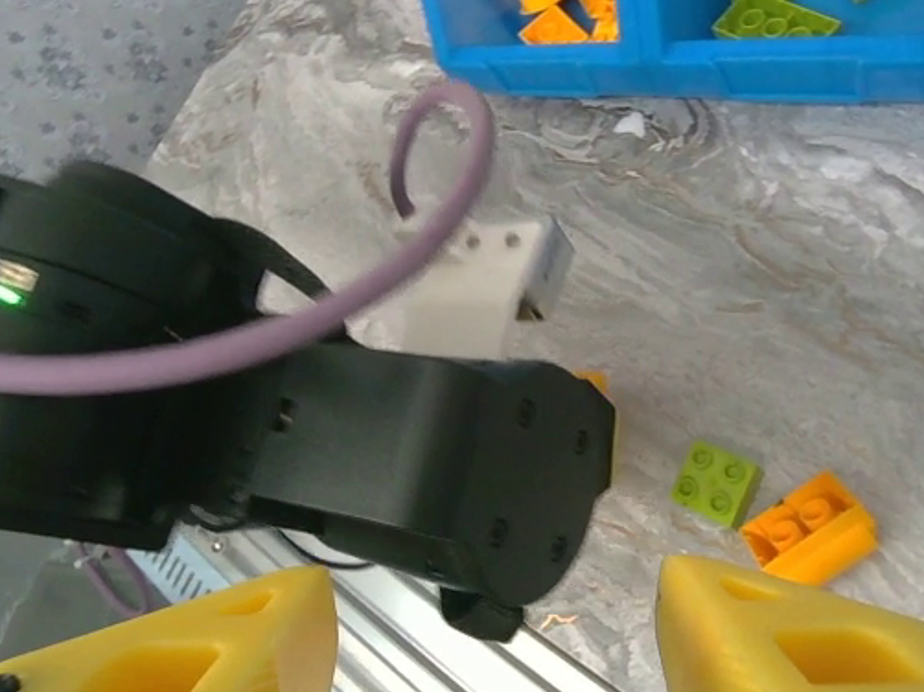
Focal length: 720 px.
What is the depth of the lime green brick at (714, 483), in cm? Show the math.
Actual size ~ 3.3 cm
Opposite edges: (682, 470), (751, 499)
Size in pixels = sqrt((751 - 682)**2 + (499 - 470)**2) = 75 px
Distance = focal length * actual size / size in pixels = 720 * 3.3 / 75 = 31.7 cm
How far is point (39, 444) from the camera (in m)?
0.145
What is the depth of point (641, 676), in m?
0.333
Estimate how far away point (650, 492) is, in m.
0.363
